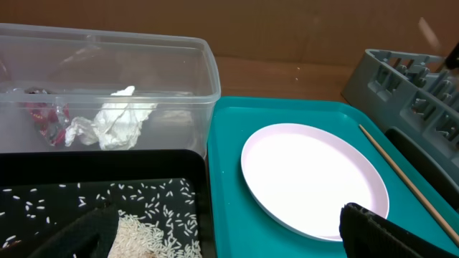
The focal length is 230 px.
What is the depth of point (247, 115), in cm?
40.8
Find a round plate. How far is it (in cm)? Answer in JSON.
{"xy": [308, 173], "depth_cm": 32.1}
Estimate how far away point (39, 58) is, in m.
0.349
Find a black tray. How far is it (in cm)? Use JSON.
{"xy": [93, 168], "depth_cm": 25.5}
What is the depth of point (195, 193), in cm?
27.0
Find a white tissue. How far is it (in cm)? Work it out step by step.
Position in the image: (115, 126)
Edge pixels: (69, 126), (141, 126)
Size in the image = 141 - 69 = 72 px
Actual size ≈ 7.3 cm
Depth = focal length * actual size / size in the image = 230 * 7.3 / 72 = 23.3 cm
